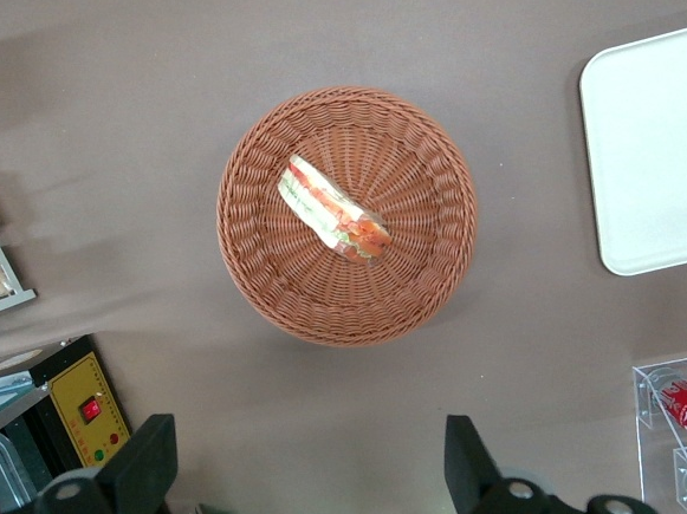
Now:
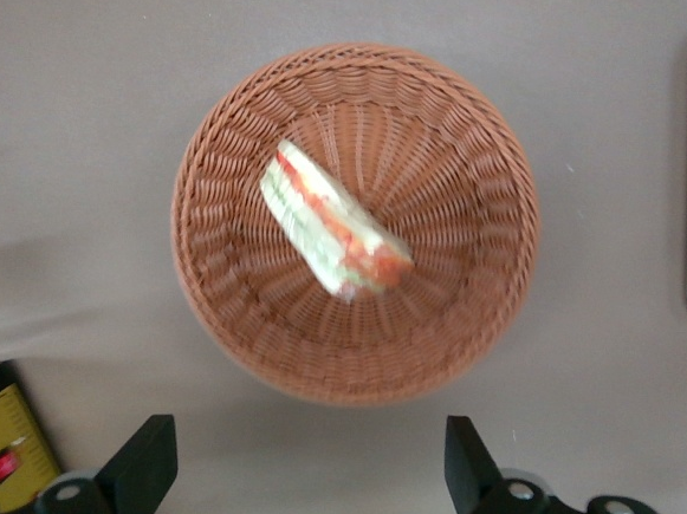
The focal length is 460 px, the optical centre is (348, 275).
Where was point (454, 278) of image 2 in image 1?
[422, 249]
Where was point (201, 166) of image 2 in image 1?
[237, 174]
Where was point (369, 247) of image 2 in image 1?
[356, 220]
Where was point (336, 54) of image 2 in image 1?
[327, 94]
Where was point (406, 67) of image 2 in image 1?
[375, 100]
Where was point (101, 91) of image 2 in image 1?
[162, 128]
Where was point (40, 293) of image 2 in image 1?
[115, 279]
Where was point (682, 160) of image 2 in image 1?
[581, 154]
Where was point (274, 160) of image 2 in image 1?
[287, 169]
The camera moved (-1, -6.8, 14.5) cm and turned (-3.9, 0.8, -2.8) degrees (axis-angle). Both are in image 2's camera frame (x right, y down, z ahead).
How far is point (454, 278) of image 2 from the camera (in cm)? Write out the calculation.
Same point in image 1: (422, 249)
Lens distortion: small
Without the rotation = (422, 249) rotated by (3.9, -0.8, 2.8) degrees = (418, 221)
Shift in y = 221 − 278 = -57 px
Pixels from centre = 221 − 275 = -54 px
Depth = (focal length × move down − pixels from centre × move ahead) / shift = (460 × (-6.8) − (-54) × 14.5) / (-57) = (-3128 − (-783)) / (-57) = -2345 / (-57) = 41.1 cm
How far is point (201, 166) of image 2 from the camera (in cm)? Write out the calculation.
Same point in image 1: (237, 174)
Lens distortion: small
Without the rotation = (237, 174) rotated by (3.9, -0.8, 2.8) degrees = (234, 135)
Shift in x = 234 − 201 = 33 px
Pixels from centre = 234 − 348 = -114 px
Depth = (focal length × move right − pixels from centre × move ahead) / shift = (460 × (-1) − (-114) × 14.5) / 33 = (-460 − (-1653)) / 33 = 1193 / 33 = 36.2 cm
